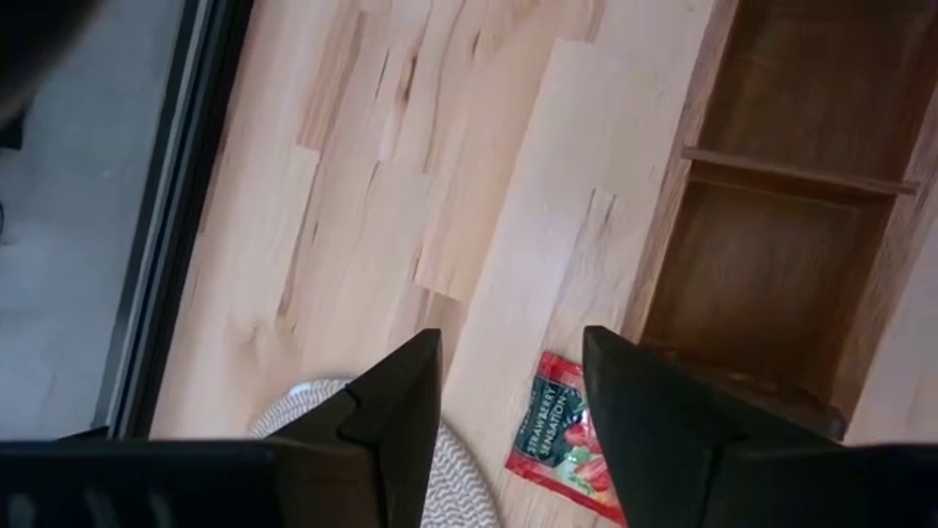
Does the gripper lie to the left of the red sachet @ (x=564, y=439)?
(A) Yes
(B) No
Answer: (A) Yes
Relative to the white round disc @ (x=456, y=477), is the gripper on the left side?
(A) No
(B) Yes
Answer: (A) No
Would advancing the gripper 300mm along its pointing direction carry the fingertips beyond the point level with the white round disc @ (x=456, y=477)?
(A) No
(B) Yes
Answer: (B) Yes
